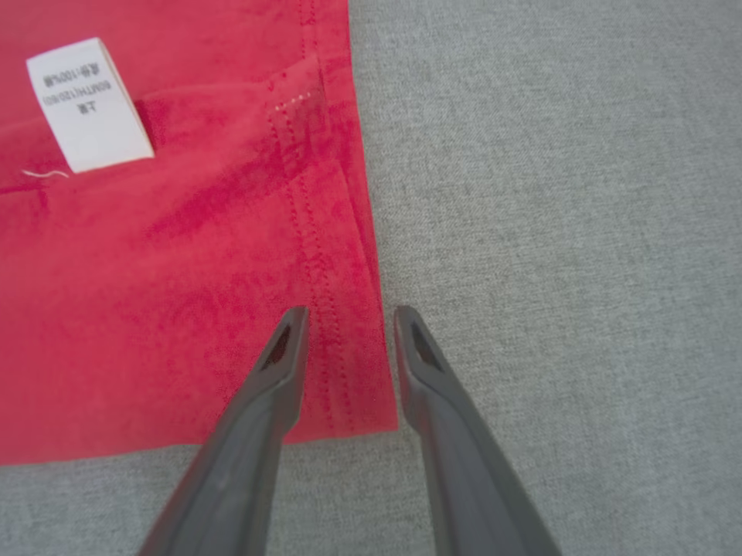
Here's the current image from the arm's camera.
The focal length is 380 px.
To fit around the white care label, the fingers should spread 2.5 cm.
